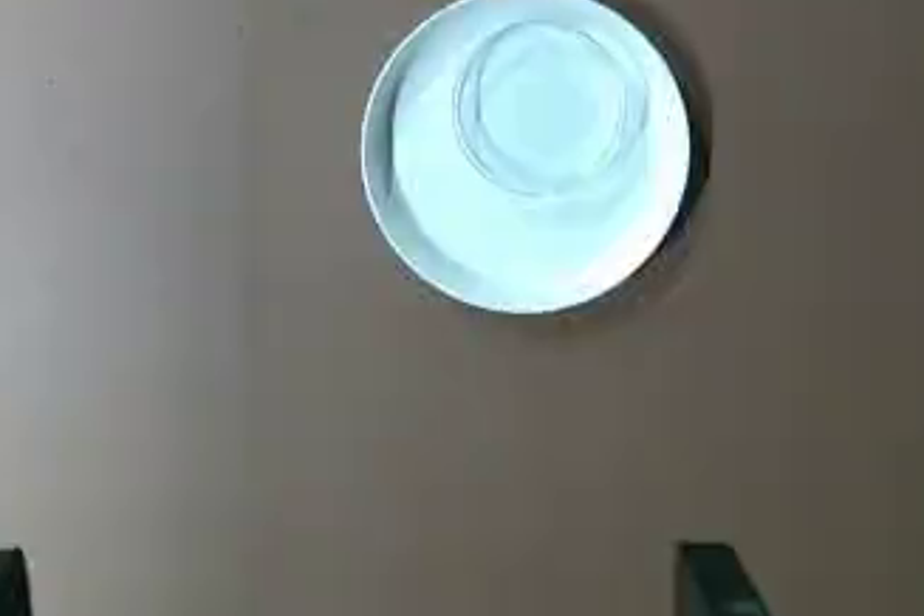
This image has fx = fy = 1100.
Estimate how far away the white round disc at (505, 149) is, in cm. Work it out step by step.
Real size: about 18.5 cm
Edge pixels: (363, 149), (690, 149)
Apparent size = 690 - 363 = 327 px
Distance = focal length * real size / apparent size = 1100 * 18.5 / 327 = 62.2 cm
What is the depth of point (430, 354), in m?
0.649
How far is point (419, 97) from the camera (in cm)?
62.9
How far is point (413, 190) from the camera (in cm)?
63.6
